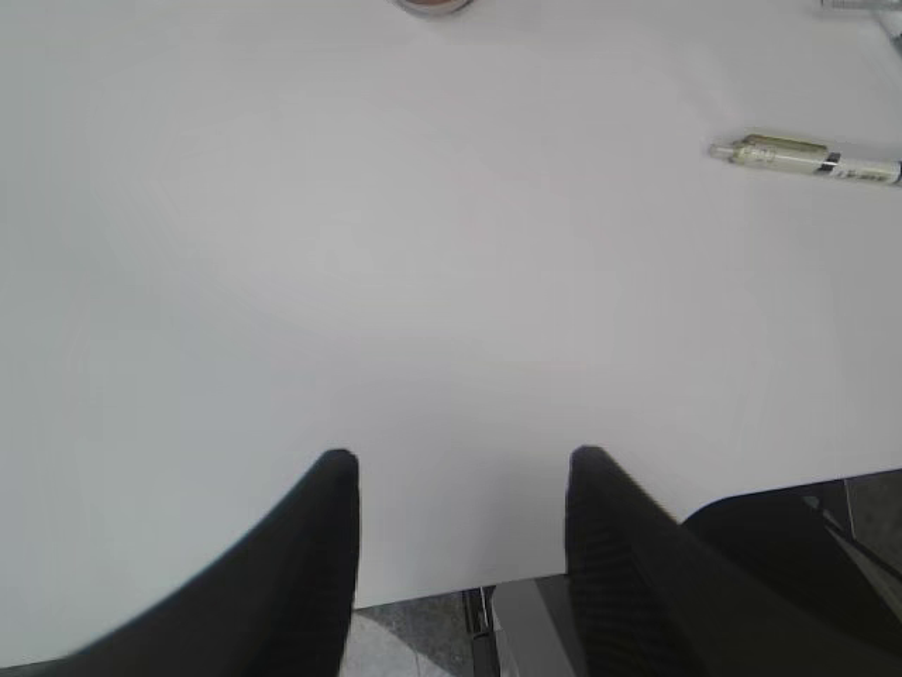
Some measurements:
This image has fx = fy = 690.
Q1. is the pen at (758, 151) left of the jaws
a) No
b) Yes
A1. a)

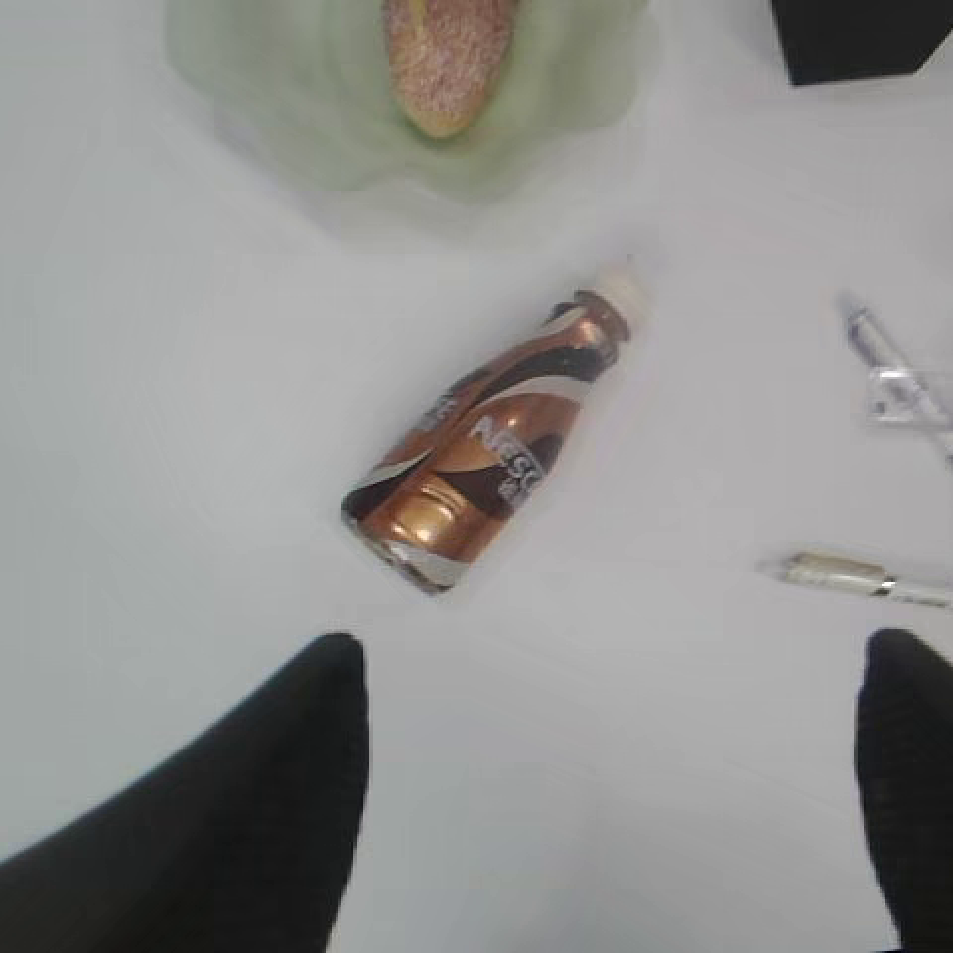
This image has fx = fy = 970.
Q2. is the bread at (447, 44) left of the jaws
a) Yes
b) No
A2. a)

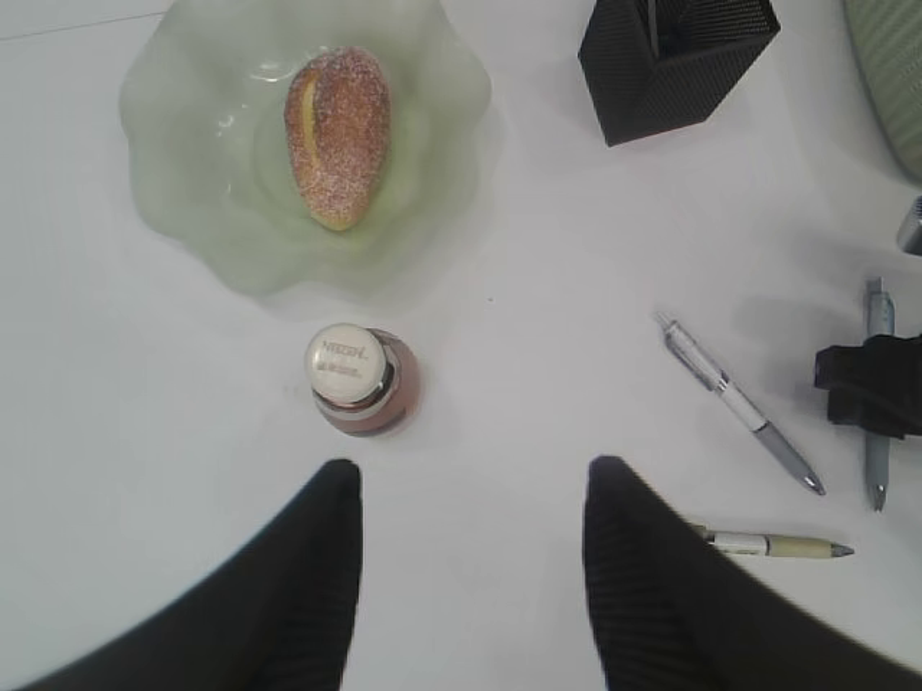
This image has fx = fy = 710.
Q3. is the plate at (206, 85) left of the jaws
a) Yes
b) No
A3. a)

